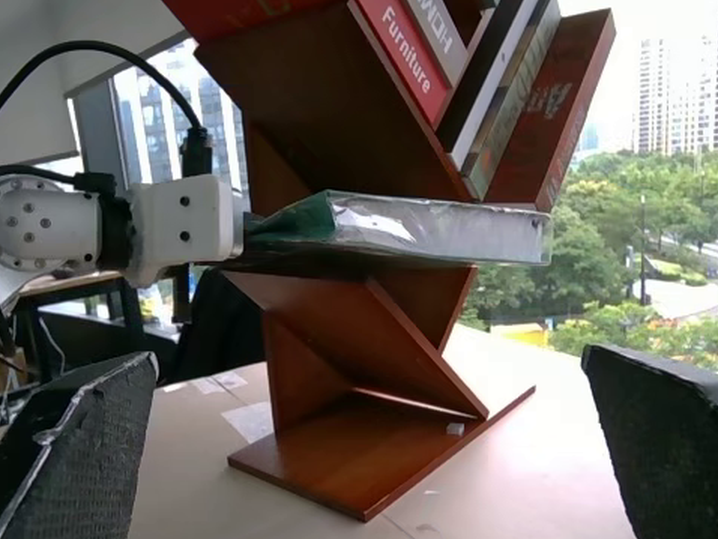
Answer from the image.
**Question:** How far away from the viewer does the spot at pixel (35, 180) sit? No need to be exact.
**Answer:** approximately 32cm

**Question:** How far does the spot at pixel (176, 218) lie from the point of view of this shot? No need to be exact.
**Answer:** approximately 32cm

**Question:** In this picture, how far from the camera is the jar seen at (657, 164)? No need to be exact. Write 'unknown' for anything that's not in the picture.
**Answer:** unknown

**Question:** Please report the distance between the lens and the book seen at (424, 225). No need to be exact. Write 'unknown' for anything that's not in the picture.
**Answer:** approximately 33cm

